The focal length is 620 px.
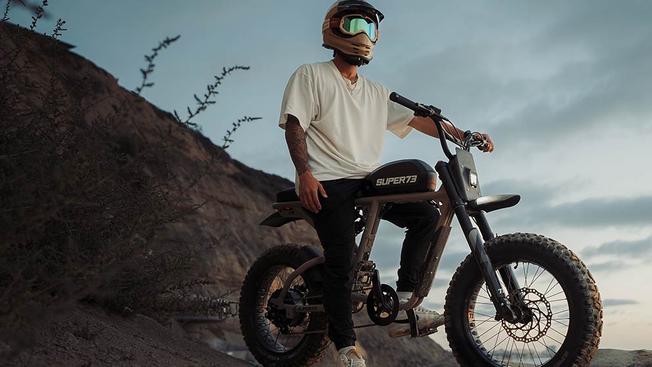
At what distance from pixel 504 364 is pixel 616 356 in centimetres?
133

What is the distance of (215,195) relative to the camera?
40.1 feet

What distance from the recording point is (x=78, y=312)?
12.5 feet

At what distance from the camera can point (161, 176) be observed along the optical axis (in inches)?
167

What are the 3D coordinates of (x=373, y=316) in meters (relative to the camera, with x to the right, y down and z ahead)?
(0.32, 0.88, 4.10)

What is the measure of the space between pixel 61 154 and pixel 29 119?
949 mm

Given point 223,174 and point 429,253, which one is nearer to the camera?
point 429,253

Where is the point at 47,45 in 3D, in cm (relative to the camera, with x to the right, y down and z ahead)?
(-178, -88, 401)

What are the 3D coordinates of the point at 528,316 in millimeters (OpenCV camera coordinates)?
(1158, 762, 3501)

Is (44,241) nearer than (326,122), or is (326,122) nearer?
(44,241)

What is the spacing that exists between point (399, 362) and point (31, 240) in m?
8.79

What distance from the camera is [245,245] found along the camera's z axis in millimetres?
11719

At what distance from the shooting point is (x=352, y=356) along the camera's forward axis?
13.1ft

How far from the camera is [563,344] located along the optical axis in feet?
11.3

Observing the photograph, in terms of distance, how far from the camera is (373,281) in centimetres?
423

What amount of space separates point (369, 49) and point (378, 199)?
1.07m

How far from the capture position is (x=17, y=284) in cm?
261

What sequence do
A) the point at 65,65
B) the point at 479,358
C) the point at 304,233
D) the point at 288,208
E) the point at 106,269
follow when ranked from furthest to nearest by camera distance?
the point at 304,233 > the point at 65,65 > the point at 288,208 > the point at 479,358 > the point at 106,269

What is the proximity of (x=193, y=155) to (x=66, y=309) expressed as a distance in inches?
408

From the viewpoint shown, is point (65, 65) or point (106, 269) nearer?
point (106, 269)

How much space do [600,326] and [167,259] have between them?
306 centimetres

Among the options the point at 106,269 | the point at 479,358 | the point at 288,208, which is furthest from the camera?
the point at 288,208

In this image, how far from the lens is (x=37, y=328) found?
2896mm
